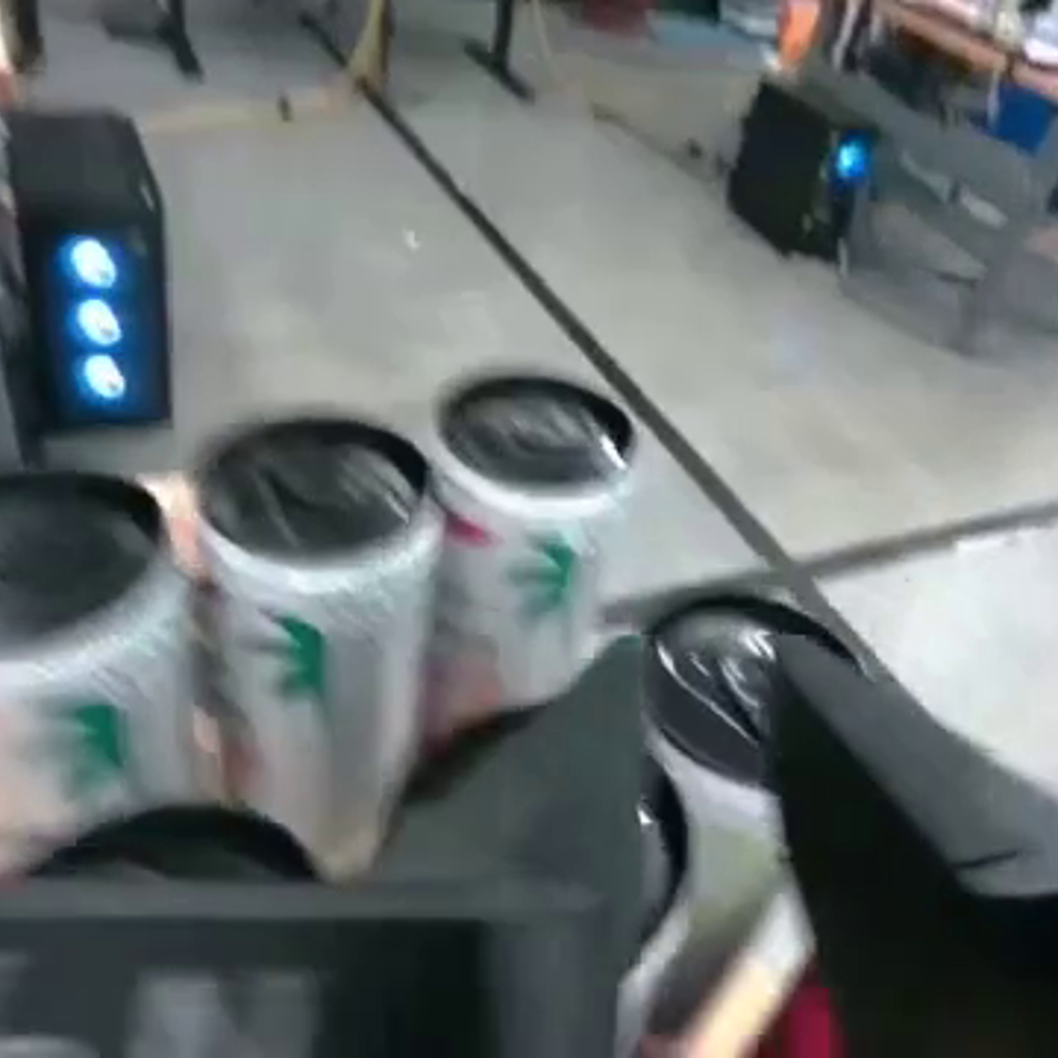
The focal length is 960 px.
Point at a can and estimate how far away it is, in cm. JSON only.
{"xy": [30, 645], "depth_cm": 17.2}
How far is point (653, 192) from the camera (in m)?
3.612
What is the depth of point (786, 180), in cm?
331.8
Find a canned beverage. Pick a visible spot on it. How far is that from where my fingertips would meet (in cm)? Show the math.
Where the fingertips would meet: at (727, 686), depth ≈ 10.9 cm
Canned beverage: at (318, 515), depth ≈ 21.3 cm
Ahead = object depth - fingertip depth = 21.3 - 10.9 = 10.4 cm
Right of the fingertips ≈ -8.1 cm
Down from the fingertips ≈ -2.0 cm
Distance = √(ahead² + right² + down²) = √(10.4² + (-8.1)² + (-2.0)²) = 13.3 cm
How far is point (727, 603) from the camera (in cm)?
21.7
